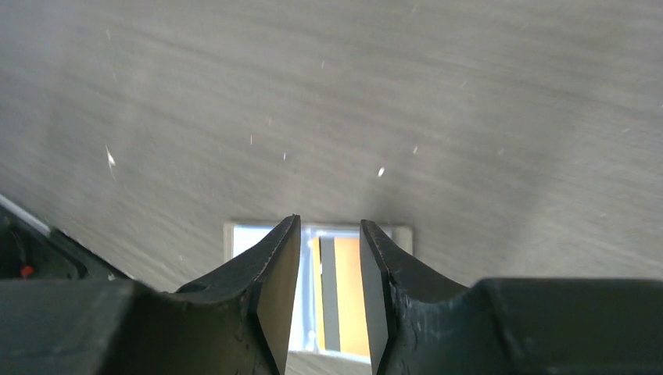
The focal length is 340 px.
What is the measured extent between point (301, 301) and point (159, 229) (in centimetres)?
16.1

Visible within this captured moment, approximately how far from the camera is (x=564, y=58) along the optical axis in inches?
8.32

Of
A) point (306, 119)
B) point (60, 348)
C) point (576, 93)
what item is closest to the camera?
point (60, 348)

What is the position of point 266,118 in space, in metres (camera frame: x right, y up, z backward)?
(-0.055, 0.059, -0.281)

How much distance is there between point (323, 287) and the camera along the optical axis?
25.1cm

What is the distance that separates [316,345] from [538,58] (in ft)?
0.825

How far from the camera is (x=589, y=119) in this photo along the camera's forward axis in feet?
0.681

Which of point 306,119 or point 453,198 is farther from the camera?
point 306,119

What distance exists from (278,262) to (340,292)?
158 millimetres

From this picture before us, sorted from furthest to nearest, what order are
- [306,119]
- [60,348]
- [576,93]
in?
[306,119], [576,93], [60,348]

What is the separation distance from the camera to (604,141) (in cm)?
20.5

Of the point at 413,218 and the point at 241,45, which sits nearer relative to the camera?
the point at 413,218

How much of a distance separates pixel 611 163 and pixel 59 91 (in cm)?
50.3

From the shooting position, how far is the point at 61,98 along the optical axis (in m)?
0.365

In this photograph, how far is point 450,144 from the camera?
0.769 ft

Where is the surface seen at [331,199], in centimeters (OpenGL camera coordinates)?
(-0.2, -0.8, -26.3)

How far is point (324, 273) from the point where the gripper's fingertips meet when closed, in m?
0.111

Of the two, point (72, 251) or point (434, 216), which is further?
point (72, 251)

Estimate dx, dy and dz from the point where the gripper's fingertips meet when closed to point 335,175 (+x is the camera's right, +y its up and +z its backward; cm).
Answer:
(0.4, 2.7, -11.3)

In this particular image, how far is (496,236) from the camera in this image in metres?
0.225

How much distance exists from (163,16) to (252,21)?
9.9cm

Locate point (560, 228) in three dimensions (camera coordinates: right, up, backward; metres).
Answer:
(0.144, -0.025, -0.213)

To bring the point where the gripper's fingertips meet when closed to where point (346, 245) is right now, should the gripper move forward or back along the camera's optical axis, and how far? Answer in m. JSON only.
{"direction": "forward", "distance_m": 0.096}

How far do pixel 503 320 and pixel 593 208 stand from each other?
0.745 feet

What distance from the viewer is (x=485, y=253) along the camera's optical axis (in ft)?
0.747

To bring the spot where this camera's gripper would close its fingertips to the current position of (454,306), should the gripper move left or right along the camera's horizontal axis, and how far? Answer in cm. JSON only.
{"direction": "right", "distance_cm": 1.8}

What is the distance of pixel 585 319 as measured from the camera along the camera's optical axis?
3.2 centimetres
